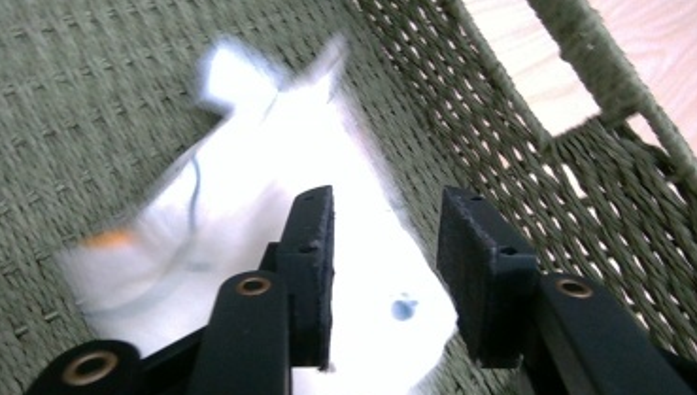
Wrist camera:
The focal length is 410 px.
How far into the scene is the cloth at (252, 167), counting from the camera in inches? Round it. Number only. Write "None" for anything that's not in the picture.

8

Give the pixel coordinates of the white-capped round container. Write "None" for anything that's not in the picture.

None

